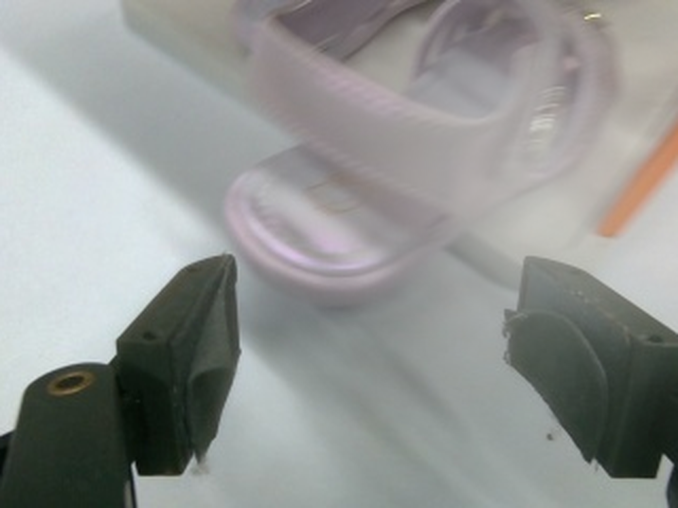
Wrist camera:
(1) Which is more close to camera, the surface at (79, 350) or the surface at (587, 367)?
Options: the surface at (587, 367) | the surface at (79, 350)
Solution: the surface at (587, 367)
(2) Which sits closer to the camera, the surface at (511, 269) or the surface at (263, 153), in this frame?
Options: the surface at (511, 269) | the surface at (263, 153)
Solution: the surface at (511, 269)
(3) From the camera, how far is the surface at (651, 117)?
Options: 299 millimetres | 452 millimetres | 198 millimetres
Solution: 198 millimetres
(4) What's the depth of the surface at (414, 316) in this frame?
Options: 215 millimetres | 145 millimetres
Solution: 145 millimetres
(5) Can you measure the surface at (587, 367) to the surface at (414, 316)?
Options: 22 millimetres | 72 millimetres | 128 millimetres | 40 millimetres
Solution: 72 millimetres
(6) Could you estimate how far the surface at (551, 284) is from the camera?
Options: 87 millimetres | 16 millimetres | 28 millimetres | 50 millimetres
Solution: 87 millimetres
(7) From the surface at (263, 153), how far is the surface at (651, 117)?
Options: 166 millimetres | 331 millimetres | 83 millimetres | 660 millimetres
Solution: 166 millimetres
